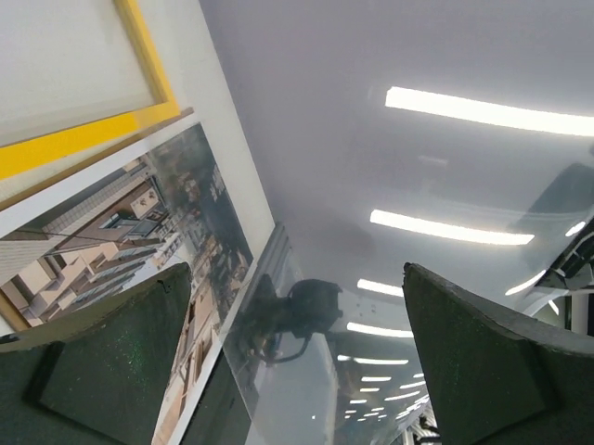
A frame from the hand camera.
Q: From where this photo was taken, how far away is the surface at (450, 387) in mm?
A: Approximately 101 millimetres
Q: From where this photo was taken, how far away is the surface at (113, 363) in mm?
A: Approximately 88 millimetres
Q: From where this photo was taken, how far away is the surface at (482, 425) in mm?
A: Approximately 84 millimetres
